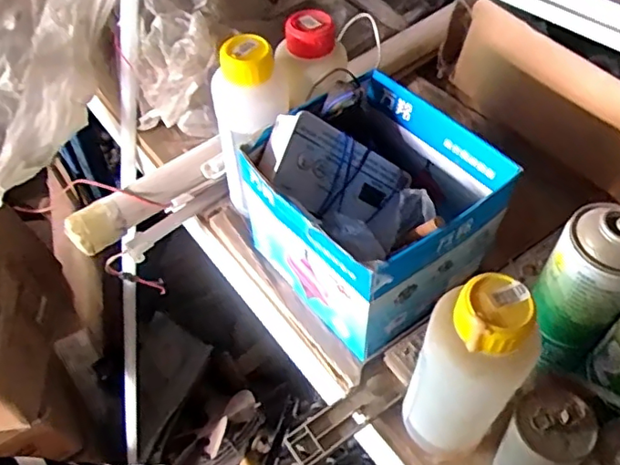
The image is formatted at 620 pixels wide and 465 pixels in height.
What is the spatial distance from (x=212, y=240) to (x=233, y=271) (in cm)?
4.2

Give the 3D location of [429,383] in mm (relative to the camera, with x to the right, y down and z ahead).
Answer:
(81, 102, 388)

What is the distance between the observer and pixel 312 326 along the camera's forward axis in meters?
0.542

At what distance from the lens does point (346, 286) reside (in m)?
0.444

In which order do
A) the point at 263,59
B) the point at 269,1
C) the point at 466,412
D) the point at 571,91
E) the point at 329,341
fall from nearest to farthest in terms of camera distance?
the point at 466,412
the point at 263,59
the point at 329,341
the point at 571,91
the point at 269,1

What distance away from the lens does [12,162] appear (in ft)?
1.904

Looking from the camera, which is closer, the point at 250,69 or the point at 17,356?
the point at 250,69

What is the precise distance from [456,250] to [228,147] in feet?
0.774

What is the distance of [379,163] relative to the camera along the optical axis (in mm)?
525

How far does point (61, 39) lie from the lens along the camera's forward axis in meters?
0.588

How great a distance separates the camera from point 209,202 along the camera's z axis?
62.0cm

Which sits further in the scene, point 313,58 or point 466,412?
point 313,58

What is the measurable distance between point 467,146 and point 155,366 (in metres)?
1.117

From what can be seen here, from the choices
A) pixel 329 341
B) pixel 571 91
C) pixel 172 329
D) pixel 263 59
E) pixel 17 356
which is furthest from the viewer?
pixel 172 329

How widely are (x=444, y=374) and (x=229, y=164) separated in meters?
0.317

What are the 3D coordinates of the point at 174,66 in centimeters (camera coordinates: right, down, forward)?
(-13.9, -17.1, 58.8)

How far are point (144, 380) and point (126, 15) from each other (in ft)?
2.864

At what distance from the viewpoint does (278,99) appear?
51.3cm

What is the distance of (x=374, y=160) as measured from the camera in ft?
1.708

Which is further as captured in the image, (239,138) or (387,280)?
(239,138)

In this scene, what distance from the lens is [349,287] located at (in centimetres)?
44.0

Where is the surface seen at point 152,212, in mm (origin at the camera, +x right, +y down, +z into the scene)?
(-162, -20, 591)

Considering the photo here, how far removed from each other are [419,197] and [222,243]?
0.799 feet
